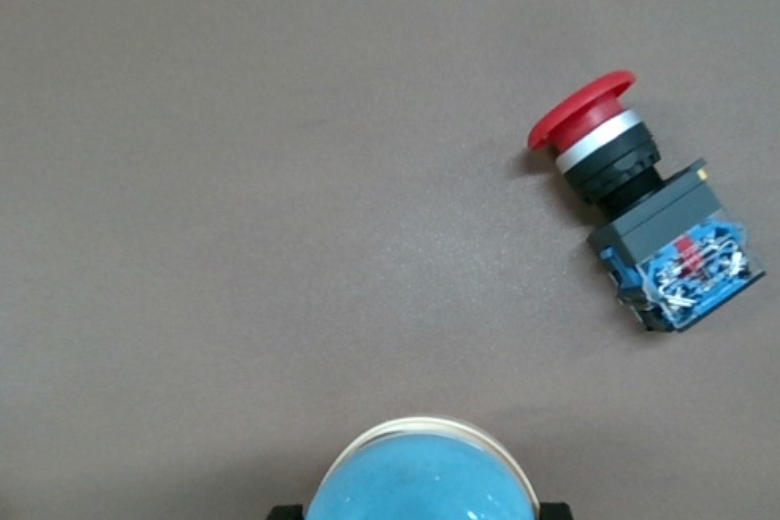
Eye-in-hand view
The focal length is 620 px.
Need depth of the red-capped push button at [595, 103] from the camera.
[A] 29 cm
[B] 18 cm
[C] 46 cm
B
What is the longest dimension of the red-capped push button at [595, 103]?
[A] 4 cm
[B] 8 cm
A
